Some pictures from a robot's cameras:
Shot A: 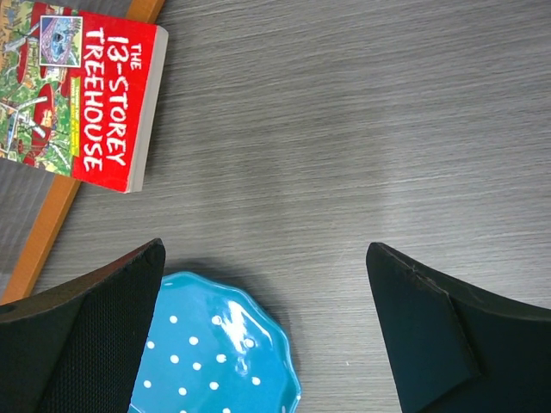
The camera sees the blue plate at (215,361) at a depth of 31.2 cm.
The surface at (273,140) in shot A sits 28.6 cm from the camera.
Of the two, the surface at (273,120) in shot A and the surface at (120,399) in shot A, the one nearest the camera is the surface at (120,399) in shot A.
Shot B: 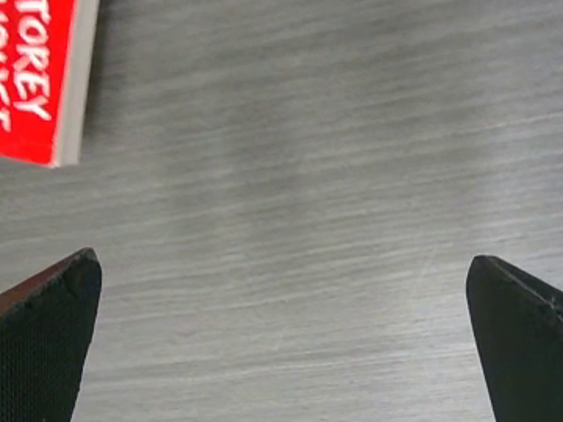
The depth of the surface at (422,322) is 30.3 cm.
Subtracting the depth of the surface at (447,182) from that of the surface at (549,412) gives -18.7 cm.
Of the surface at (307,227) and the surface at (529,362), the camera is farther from the surface at (307,227).
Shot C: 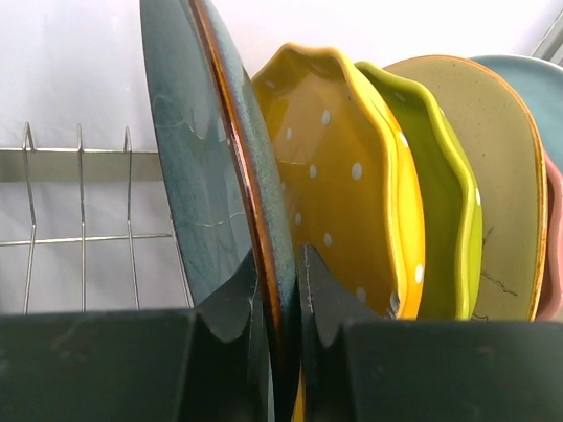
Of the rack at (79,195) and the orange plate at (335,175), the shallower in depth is the orange plate.
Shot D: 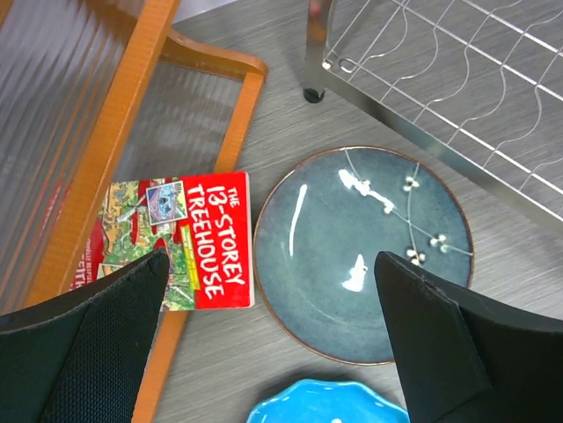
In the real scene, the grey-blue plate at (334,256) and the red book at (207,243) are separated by 13.0 cm, point to point.
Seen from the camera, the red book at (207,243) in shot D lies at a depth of 32.9 cm.
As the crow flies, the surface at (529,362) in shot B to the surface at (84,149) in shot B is 26.8 cm.
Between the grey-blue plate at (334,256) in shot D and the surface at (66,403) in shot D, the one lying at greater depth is the grey-blue plate at (334,256) in shot D.
